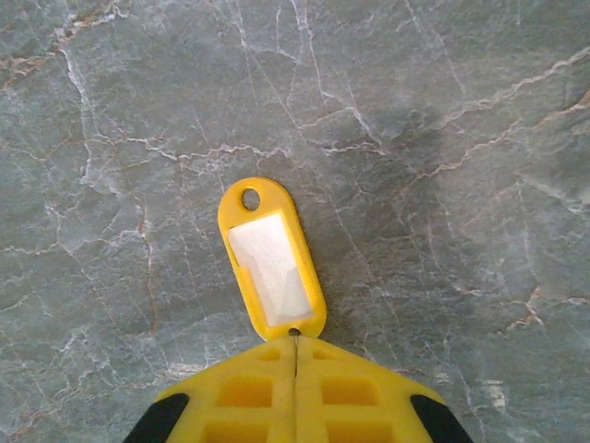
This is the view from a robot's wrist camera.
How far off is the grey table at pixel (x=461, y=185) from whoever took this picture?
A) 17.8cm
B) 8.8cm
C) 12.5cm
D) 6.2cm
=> B
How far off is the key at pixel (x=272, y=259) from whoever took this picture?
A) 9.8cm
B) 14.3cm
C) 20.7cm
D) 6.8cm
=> A
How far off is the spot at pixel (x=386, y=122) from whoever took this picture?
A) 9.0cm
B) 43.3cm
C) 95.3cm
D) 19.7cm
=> A
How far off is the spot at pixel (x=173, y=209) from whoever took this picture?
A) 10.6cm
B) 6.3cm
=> A
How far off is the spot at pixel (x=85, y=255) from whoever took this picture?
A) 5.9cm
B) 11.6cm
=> B
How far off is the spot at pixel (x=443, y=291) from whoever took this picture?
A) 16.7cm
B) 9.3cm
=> B
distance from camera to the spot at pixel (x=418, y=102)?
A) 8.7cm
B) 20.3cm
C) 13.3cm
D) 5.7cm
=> A
